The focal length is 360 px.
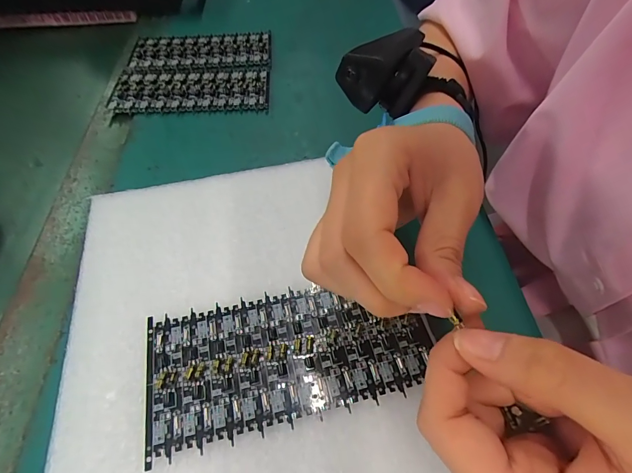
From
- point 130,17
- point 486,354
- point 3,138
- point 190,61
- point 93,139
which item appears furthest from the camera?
point 3,138

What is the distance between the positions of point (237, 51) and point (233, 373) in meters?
0.369

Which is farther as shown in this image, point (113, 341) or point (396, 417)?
point (113, 341)

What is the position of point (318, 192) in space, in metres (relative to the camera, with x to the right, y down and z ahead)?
(0.002, -0.035, 0.291)

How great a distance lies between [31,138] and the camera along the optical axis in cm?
62.1

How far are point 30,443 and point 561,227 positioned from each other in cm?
33.5

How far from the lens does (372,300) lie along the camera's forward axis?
0.135 m

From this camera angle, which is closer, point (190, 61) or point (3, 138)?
point (190, 61)

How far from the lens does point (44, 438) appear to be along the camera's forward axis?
0.660 ft

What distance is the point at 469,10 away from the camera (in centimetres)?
26.8

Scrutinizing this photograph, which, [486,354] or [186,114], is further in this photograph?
[186,114]

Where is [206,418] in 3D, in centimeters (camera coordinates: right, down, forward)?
(-5.9, 9.8, 19.5)

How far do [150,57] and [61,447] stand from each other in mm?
395

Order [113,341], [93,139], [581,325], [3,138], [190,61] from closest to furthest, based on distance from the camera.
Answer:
1. [113,341]
2. [581,325]
3. [93,139]
4. [190,61]
5. [3,138]

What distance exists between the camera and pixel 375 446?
0.188 m

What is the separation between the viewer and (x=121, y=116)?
0.364 m

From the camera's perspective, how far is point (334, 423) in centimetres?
19.4

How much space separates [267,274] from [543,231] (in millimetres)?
190

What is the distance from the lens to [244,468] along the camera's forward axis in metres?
0.183

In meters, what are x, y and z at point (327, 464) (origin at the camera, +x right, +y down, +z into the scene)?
(0.006, 0.116, 0.184)

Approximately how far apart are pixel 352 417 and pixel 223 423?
69 millimetres

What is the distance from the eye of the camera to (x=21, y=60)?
0.526 meters

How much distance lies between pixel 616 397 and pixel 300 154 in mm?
279
